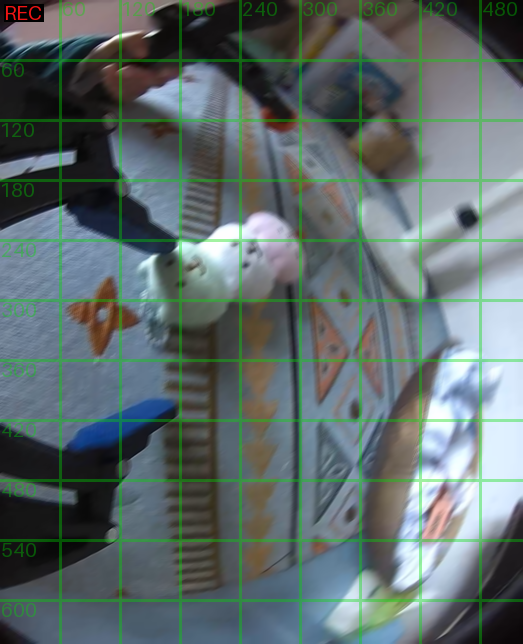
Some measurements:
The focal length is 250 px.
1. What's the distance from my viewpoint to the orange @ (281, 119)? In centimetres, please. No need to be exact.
Approx. 19 centimetres
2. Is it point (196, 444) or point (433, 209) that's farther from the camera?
Point (433, 209)
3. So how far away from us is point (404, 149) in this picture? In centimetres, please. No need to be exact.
Approx. 31 centimetres
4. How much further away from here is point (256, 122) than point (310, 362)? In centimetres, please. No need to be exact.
Approx. 8 centimetres
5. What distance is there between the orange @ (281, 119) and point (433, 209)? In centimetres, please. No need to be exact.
Approx. 34 centimetres
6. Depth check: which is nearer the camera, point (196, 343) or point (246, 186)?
Point (196, 343)
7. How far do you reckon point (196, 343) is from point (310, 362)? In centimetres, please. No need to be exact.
Approx. 9 centimetres
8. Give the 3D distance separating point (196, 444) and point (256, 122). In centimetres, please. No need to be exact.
Approx. 38 centimetres
